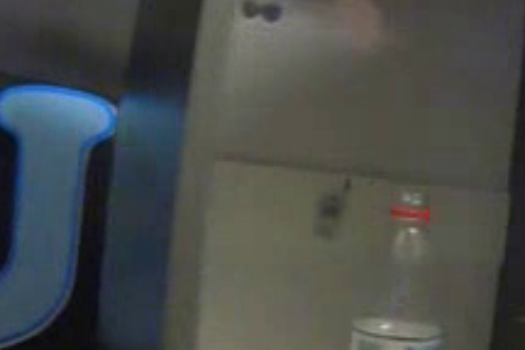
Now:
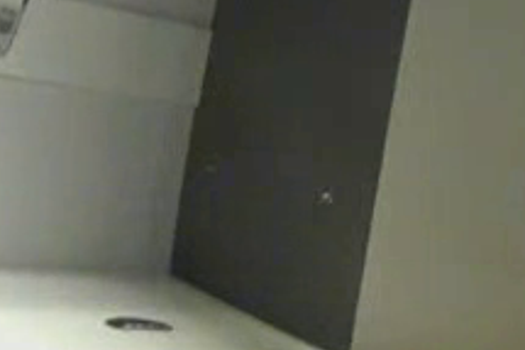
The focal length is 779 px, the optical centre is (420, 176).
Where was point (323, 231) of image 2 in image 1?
out of view
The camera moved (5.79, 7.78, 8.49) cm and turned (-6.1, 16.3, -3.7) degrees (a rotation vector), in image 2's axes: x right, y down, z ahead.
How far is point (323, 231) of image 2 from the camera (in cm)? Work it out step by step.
In image 1: out of view, so can't triangulate
Depth by eye ≈ 50.7 cm
